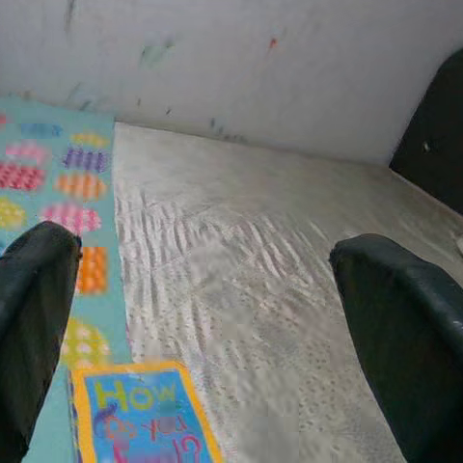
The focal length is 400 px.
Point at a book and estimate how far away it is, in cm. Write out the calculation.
Location: (138, 412)
Endpoints: (76, 420), (202, 411)
Apparent size = sqrt((202 - 76)^2 + (420 - 411)^2) = 126 px
True size: about 14.9 cm
Depth = focal length * true size / apparent size = 400 * 14.9 / 126 = 47.3 cm
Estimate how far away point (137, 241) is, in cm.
77.1
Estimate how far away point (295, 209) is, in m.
1.08
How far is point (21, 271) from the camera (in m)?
0.07
